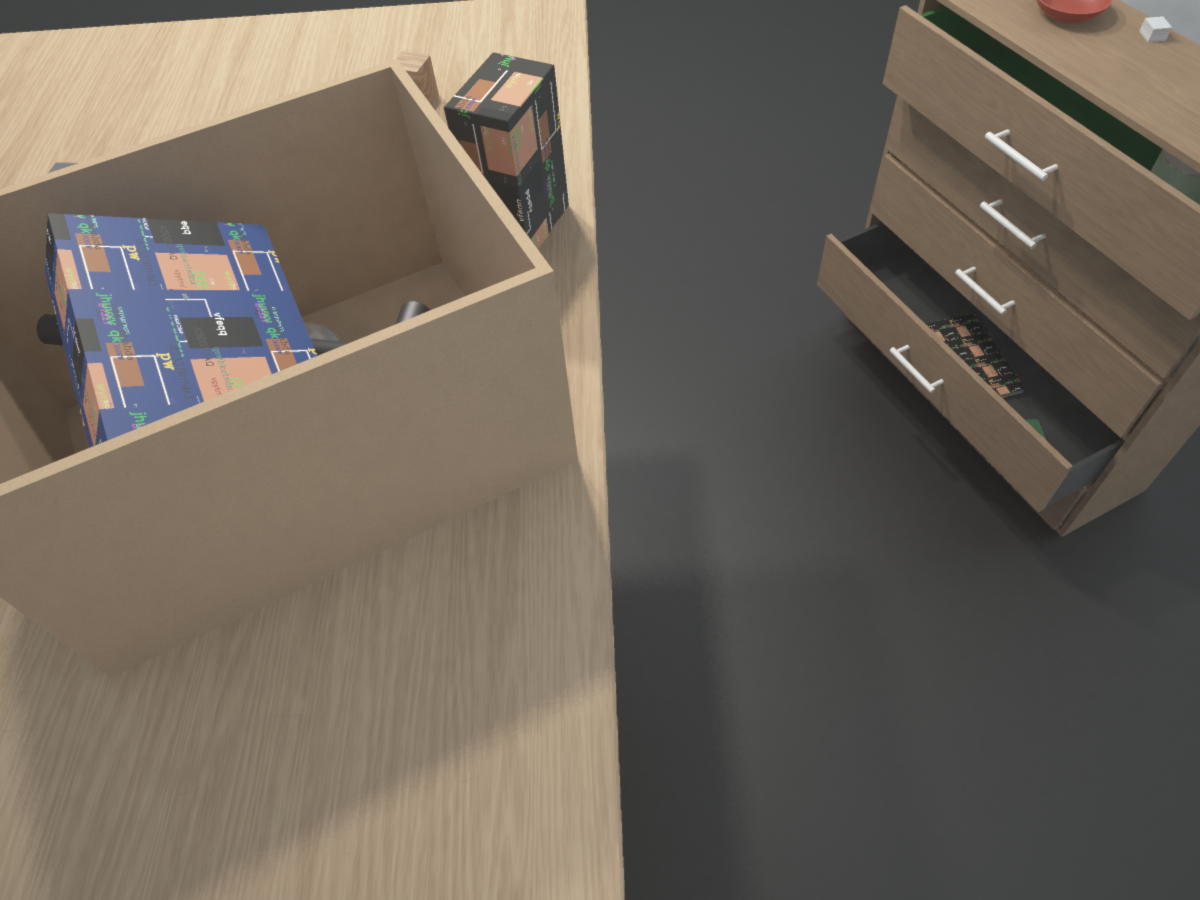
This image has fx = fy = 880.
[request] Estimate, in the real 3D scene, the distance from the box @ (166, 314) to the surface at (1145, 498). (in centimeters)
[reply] 178 centimeters
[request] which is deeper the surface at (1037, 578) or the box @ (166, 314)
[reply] The surface at (1037, 578)
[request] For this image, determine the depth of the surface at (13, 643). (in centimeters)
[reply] 69 centimeters
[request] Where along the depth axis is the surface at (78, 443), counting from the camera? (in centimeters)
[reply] 80 centimeters
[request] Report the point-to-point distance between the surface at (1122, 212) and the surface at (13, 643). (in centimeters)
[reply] 138 centimeters
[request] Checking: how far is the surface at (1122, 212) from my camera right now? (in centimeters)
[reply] 121 centimeters
